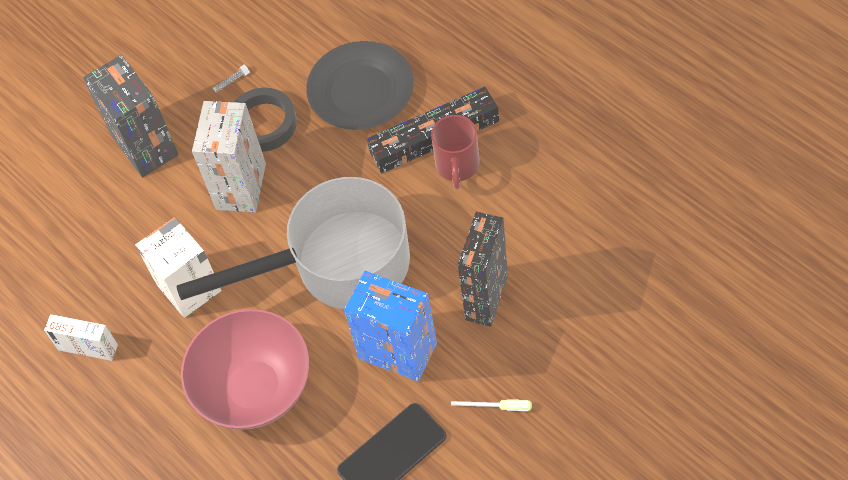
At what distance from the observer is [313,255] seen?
2167mm

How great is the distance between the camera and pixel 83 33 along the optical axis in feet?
7.92

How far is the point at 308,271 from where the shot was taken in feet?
6.73

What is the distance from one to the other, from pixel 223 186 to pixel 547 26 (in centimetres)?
58.7

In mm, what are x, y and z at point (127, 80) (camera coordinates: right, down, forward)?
(-436, -235, 2157)

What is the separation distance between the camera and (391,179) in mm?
2225

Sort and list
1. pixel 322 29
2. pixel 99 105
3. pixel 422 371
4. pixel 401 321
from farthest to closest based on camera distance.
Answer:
1. pixel 322 29
2. pixel 99 105
3. pixel 422 371
4. pixel 401 321

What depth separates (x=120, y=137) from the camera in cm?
219.6

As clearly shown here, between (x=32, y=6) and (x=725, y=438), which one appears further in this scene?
(x=32, y=6)

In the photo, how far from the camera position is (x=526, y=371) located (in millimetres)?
2052

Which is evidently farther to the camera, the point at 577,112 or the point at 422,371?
the point at 577,112

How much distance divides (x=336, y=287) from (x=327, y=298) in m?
0.05

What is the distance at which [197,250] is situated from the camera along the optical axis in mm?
2049

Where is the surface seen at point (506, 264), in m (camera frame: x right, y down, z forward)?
(0.118, 0.035, 2.091)

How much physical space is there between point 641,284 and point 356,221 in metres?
0.43

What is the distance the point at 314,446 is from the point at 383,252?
0.31 metres

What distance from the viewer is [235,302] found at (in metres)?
2.15
